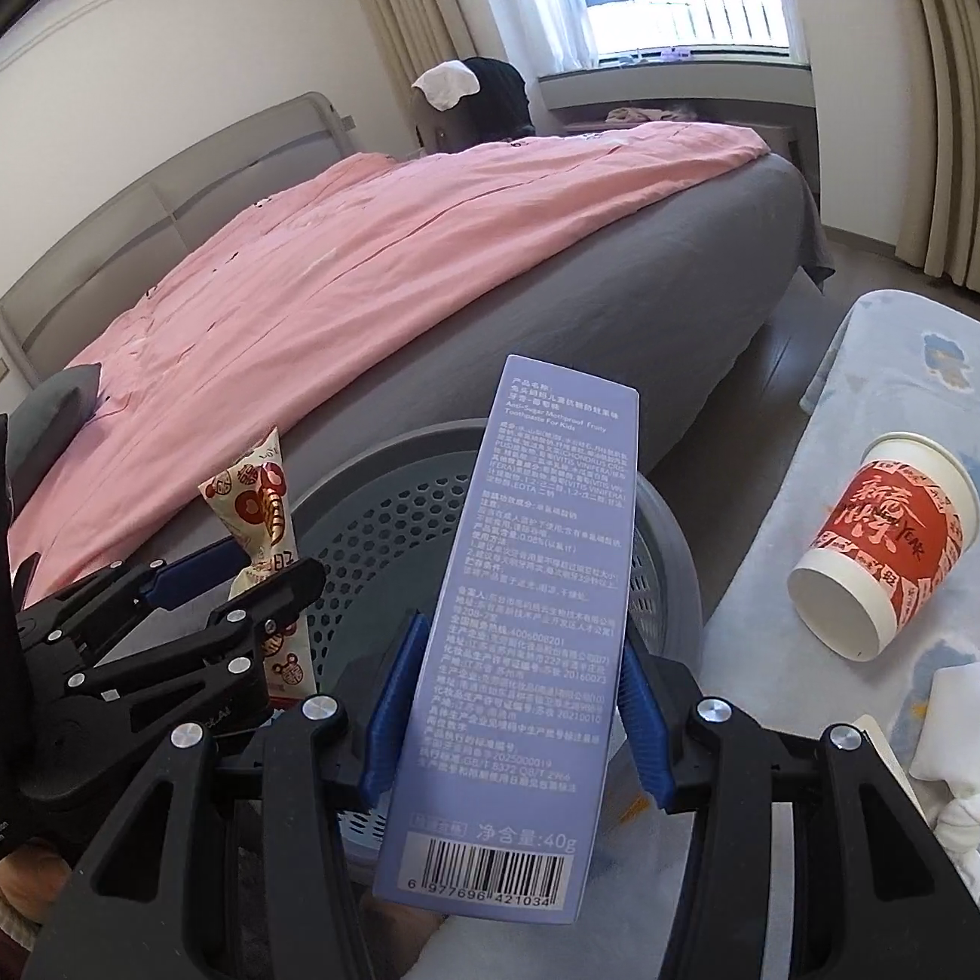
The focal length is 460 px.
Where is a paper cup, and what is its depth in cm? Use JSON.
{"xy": [908, 515], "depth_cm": 13.0}
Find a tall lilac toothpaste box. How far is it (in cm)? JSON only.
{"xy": [493, 815], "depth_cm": 7.7}
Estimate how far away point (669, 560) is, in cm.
19.3
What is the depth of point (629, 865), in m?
0.133
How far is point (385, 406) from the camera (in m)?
0.335
